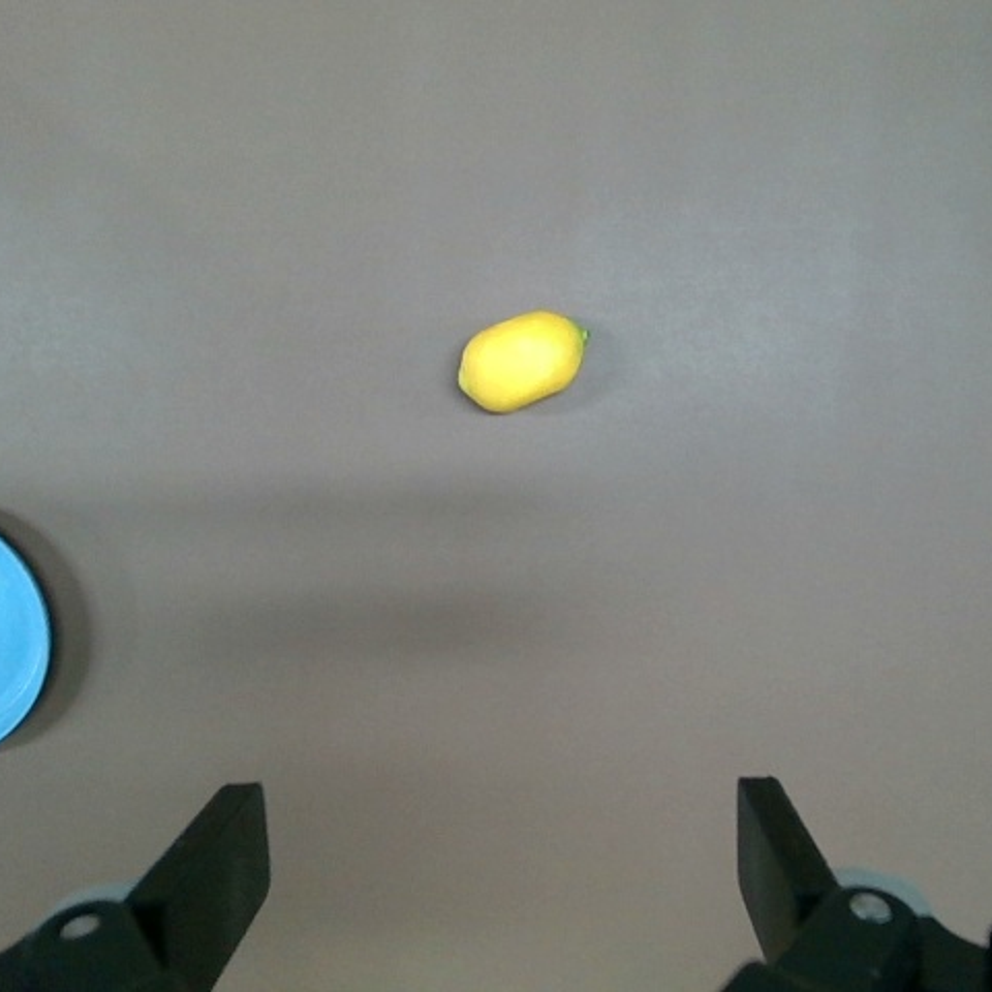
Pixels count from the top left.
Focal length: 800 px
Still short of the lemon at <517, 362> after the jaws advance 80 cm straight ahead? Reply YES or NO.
NO.
